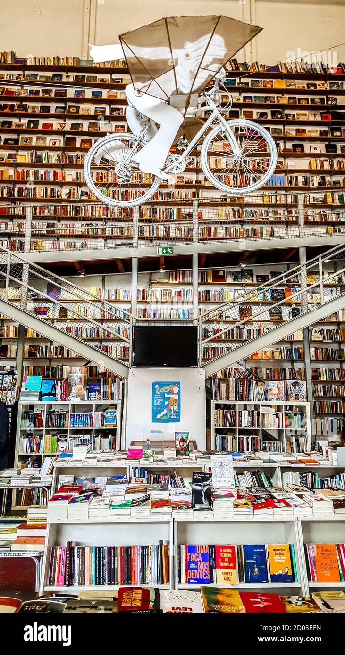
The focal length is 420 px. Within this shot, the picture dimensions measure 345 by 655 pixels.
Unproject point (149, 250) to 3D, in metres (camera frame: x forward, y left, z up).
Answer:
(6.32, 0.34, 1.17)

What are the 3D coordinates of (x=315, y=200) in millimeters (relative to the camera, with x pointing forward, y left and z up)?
(7371, -2515, 2253)

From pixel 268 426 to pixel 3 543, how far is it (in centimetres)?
423

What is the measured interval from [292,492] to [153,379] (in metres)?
2.89

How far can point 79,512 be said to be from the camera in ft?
7.28

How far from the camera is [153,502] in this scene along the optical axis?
2.34 meters

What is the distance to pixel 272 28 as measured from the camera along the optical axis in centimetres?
703

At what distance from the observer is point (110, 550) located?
221cm

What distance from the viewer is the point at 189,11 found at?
6.31m

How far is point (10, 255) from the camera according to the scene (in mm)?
5844

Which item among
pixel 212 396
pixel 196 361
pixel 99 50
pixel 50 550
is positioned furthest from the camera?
pixel 212 396

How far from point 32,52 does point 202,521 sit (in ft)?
26.2

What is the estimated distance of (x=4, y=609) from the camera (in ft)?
5.36

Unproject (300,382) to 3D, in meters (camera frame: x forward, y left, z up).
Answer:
(6.57, -2.02, -0.86)

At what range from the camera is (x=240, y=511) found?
7.36 feet

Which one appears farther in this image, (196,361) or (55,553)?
(196,361)

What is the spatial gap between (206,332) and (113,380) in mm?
1715

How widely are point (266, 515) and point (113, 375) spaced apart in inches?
186

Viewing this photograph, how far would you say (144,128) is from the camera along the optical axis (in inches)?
134

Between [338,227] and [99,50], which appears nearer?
[99,50]

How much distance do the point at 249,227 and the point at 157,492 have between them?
19.4 feet

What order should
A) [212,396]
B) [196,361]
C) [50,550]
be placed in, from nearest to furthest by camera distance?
1. [50,550]
2. [196,361]
3. [212,396]

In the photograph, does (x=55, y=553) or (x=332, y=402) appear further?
(x=332, y=402)
